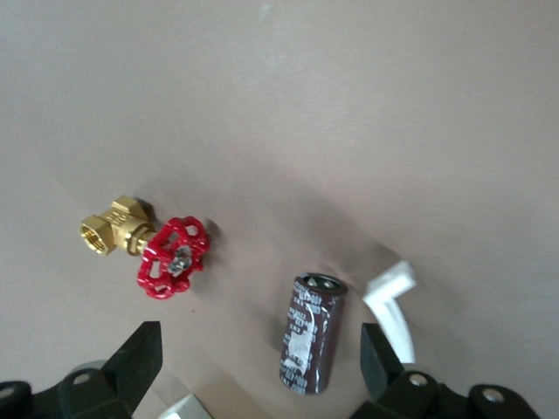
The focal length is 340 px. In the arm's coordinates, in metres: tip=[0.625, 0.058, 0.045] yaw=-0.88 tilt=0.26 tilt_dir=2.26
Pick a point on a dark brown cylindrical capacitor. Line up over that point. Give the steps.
Dark brown cylindrical capacitor: at (310, 333)
Spot straight below the gripper: (286, 305)
Error right in the image ≈ 0.020 m
Error up in the image ≈ -0.005 m
Image right, in the arm's axes = (cos(yaw), sin(yaw)) = (cos(-0.88), sin(-0.88)) = (0.637, -0.771)
Image up, in the arm's axes = (-sin(yaw), cos(yaw)) = (0.771, 0.637)
Move = error right × image right + error up × image up = 0.020 × (0.637, -0.771) + (-0.005) × (0.771, 0.637) = (0.009, -0.019) m
Goal = tip + move = (0.625, 0.058) + (0.009, -0.019) = (0.634, 0.039) m
Distance to move = √(0.009² + (-0.019)²) = 0.021 m
Lined up before moving (within 0.02 m)? 0.021 ≥ 0.02, so no
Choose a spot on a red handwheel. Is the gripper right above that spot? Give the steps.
Red handwheel: at (148, 248)
Spot straight below the gripper: (286, 305)
Error right in the image ≈ -0.063 m
Error up in the image ≈ 0.043 m
Image right, in the arm's axes = (cos(yaw), sin(yaw)) = (cos(-0.88), sin(-0.88)) = (0.637, -0.771)
Image up, in the arm's axes = (-sin(yaw), cos(yaw)) = (0.771, 0.637)
Move = error right × image right + error up × image up = -0.063 × (0.637, -0.771) + 0.043 × (0.771, 0.637) = (-0.007, 0.076) m
Goal = tip + move = (0.625, 0.058) + (-0.007, 0.076) = (0.618, 0.134) m
Distance to move = √((-0.007)² + 0.076²) = 0.076 m
Lined up (within 0.02 m)? 0.076 ≥ 0.02, so no
